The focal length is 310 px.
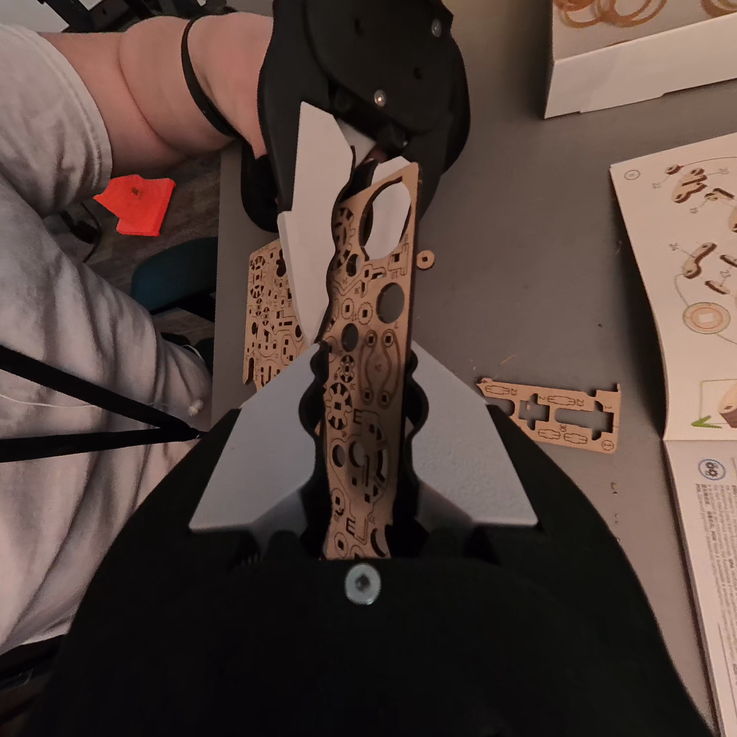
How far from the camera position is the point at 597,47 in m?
0.183

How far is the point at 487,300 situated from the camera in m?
0.186

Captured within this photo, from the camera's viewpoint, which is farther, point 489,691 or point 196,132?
point 196,132

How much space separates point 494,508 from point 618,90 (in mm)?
235

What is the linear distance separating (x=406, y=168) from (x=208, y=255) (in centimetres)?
40.8

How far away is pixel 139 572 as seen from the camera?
0.182ft

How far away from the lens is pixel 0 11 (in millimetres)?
1362

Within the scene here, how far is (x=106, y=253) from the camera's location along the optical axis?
63.43 inches

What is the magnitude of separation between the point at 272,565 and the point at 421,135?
0.182 metres

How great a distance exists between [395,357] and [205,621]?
9.3cm

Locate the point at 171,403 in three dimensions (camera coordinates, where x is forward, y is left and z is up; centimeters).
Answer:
(33.2, 21.2, -3.8)

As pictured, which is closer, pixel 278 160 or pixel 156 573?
pixel 156 573

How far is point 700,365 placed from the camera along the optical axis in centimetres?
13.3

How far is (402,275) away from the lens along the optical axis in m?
0.121

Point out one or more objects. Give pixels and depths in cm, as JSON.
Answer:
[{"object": "emptied strip", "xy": [558, 415], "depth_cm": 16.2}, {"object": "white box", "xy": [638, 71], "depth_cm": 15.9}, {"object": "instruction booklet", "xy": [678, 279], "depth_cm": 14.4}, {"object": "table", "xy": [518, 279], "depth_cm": 18.1}]

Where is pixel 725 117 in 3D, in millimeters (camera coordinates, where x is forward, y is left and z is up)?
(157, -182, 128)

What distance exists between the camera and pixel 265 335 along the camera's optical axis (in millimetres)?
210
